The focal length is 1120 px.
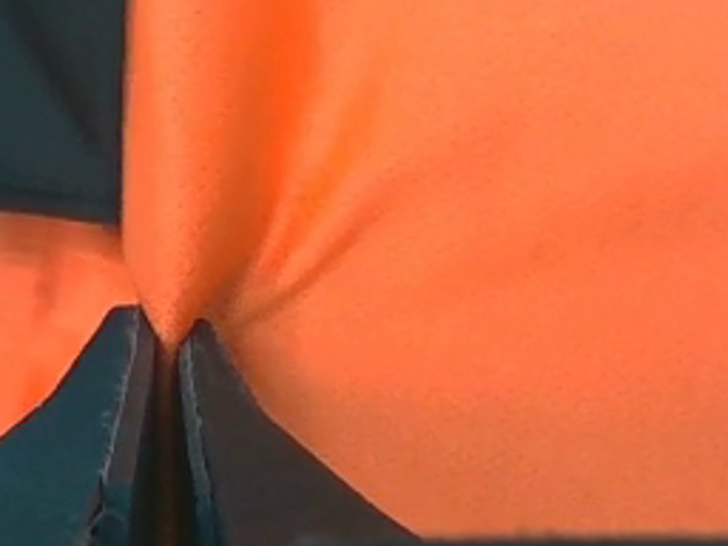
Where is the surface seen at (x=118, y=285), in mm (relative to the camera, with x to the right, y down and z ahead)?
(-39, 2, 174)

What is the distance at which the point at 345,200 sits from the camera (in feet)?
0.541

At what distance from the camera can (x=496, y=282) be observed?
0.173 meters

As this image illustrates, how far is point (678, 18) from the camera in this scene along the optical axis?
17.7cm

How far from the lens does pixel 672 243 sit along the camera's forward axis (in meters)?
0.177

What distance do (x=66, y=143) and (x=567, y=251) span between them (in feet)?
0.251

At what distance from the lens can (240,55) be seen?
6.23 inches

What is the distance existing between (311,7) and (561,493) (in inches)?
3.20

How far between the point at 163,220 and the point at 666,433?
0.269 ft

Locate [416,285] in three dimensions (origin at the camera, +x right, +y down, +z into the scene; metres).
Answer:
(0.007, 0.002, 0.170)

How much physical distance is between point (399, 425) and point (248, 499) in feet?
0.277

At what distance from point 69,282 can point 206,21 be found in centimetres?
5.2

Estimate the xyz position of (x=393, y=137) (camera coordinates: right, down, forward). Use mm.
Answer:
(4, -20, 168)

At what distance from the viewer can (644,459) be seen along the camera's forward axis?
17.6 cm

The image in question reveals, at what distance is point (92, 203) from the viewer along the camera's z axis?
166 millimetres

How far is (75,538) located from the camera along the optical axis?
75mm

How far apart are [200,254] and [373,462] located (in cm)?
4.2

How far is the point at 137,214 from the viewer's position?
0.504 ft
